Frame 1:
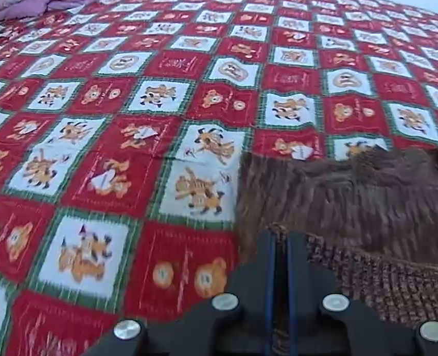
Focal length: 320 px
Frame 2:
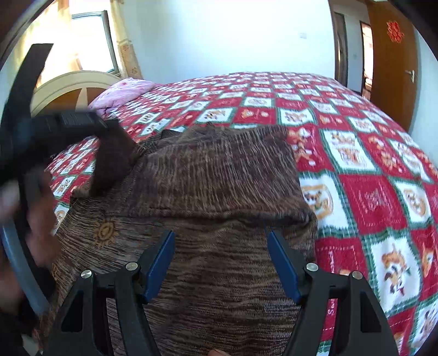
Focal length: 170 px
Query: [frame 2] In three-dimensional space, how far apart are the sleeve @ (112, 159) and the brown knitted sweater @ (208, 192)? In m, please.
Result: They're about 0.161 m apart.
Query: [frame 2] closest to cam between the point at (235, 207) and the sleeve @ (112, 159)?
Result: The point at (235, 207) is closer.
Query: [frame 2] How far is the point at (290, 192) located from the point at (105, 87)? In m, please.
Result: roughly 1.786 m
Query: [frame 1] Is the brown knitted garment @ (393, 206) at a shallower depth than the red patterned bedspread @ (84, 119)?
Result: Yes
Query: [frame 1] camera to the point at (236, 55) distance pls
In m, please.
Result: I'd say 0.531 m.
